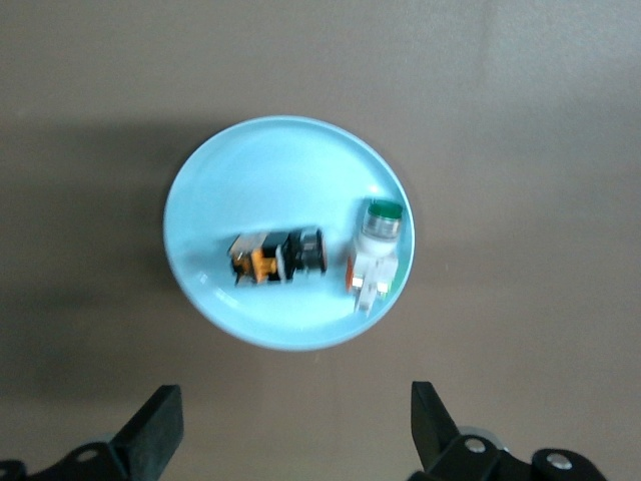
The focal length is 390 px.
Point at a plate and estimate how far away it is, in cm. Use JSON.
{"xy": [281, 172], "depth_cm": 28.0}
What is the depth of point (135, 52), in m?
0.254
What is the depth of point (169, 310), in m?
0.335
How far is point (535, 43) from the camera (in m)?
0.242
